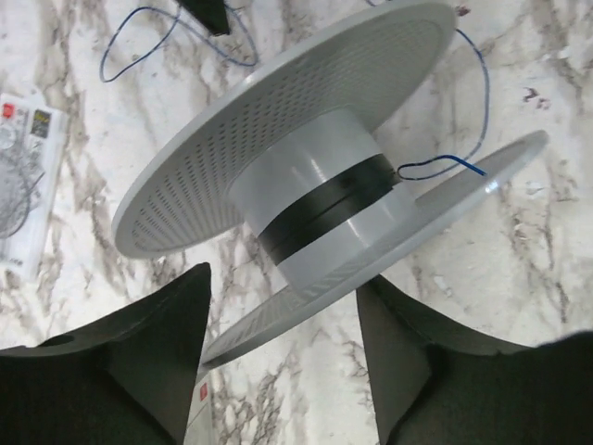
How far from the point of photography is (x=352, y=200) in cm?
14.2

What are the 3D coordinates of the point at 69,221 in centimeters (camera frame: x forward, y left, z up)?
(35.9, 22.9, 0.6)

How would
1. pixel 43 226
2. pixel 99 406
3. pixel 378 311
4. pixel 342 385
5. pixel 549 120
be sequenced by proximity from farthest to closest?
1. pixel 43 226
2. pixel 342 385
3. pixel 549 120
4. pixel 378 311
5. pixel 99 406

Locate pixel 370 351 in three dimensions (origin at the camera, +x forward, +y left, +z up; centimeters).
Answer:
(12.1, -2.4, -4.2)

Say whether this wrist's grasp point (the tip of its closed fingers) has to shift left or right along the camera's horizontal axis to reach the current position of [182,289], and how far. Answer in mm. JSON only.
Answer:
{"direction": "left", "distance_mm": 30}

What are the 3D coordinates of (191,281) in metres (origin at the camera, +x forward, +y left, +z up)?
(0.122, 0.036, -0.018)

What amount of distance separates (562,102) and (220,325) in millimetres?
324

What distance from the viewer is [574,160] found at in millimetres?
258

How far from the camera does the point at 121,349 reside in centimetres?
7.4

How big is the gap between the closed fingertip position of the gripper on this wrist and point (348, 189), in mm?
43

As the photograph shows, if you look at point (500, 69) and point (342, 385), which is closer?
point (500, 69)

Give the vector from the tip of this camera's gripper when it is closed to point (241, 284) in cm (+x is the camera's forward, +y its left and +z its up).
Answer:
(17.3, 4.5, -3.2)

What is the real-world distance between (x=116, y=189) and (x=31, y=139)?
4.13 inches

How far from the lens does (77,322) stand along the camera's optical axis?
0.366 meters

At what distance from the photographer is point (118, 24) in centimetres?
33.0

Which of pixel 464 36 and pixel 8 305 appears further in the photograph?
pixel 8 305

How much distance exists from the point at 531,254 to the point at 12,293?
0.494 metres

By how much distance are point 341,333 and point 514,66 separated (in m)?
0.243

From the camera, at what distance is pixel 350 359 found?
305 mm

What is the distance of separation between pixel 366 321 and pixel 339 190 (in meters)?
0.050

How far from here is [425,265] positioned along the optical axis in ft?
0.939

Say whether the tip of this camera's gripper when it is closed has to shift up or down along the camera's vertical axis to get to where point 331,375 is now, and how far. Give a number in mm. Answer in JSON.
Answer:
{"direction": "down", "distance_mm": 109}

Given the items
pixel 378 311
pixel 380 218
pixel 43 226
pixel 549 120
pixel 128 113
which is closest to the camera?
pixel 378 311

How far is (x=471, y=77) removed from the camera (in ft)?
0.881

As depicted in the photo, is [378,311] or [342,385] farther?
[342,385]

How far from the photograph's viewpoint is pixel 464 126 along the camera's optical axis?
0.893ft

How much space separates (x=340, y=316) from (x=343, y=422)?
0.094m
